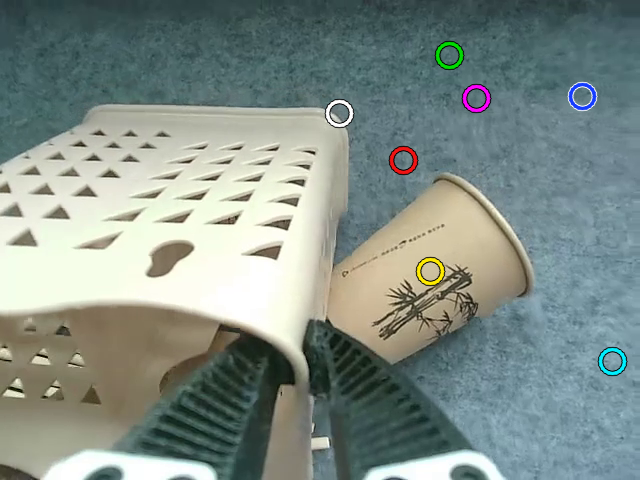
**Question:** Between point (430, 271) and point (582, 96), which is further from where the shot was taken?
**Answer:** point (582, 96)

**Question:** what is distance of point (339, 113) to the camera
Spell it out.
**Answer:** twenty-nine centimetres

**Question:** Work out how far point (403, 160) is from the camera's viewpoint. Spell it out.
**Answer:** twenty-eight centimetres

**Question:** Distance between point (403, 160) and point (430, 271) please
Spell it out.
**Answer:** ten centimetres

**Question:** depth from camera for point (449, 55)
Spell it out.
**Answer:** thirty centimetres

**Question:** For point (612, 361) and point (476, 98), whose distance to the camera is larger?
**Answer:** point (476, 98)

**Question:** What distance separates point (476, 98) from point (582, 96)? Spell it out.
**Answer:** seven centimetres

